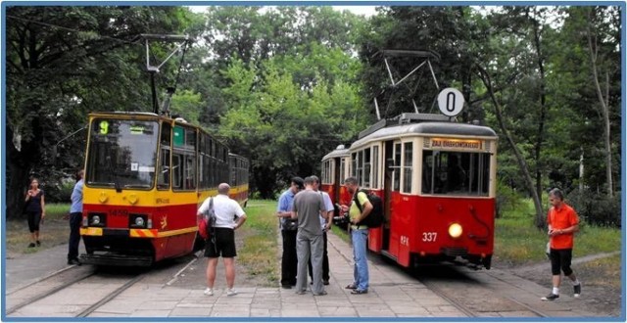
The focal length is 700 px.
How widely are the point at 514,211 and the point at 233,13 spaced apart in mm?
34489

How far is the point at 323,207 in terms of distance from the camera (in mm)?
10594

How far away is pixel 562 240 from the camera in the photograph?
1047cm

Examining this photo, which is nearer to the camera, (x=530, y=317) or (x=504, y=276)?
(x=530, y=317)

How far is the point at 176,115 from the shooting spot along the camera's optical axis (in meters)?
14.2

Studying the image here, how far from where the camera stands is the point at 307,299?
32.7 ft

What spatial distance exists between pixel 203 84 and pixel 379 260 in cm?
5010

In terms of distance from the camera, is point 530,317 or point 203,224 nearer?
point 530,317

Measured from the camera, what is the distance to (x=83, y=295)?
33.7ft

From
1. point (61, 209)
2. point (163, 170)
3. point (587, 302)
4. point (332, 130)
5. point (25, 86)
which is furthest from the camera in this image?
point (332, 130)

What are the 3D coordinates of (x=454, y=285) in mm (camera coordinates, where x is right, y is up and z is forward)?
(2363, -2083, 11766)

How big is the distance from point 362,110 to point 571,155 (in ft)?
30.6

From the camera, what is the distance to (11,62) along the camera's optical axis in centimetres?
2442

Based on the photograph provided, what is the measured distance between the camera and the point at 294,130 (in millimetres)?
57281

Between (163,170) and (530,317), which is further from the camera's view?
(163,170)

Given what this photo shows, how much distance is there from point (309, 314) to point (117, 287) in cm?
389

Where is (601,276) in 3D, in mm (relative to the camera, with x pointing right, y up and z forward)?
(5269, -2109, 12828)

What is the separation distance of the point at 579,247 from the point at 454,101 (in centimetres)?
625

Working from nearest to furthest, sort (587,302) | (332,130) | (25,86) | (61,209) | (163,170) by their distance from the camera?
(587,302) < (163,170) < (25,86) < (61,209) < (332,130)

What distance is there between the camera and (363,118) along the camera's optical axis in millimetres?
34281

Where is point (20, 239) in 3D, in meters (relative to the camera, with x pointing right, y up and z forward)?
(-7.58, -2.01, 18.09)

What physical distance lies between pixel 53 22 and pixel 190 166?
1085 centimetres

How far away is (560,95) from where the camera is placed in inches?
977
